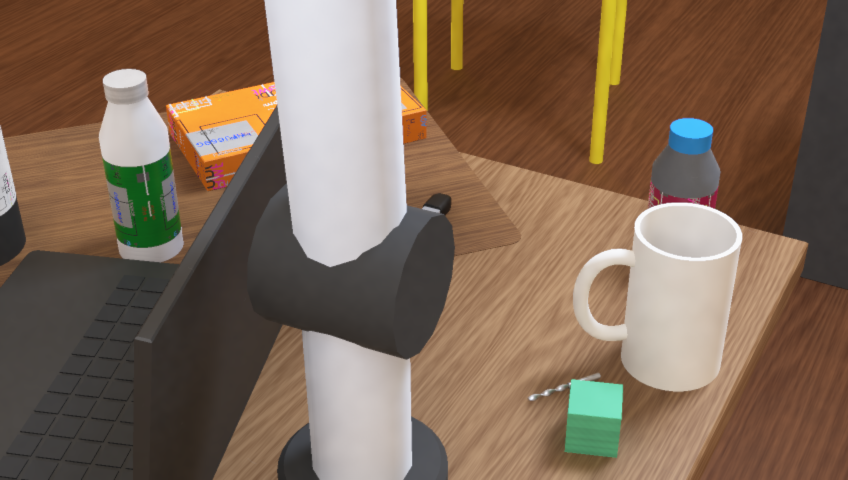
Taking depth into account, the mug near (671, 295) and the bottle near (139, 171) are 38.7cm apart.
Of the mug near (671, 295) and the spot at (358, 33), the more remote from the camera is the mug near (671, 295).
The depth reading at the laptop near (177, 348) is 56.2cm.
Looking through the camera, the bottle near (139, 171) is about 86.4cm away.
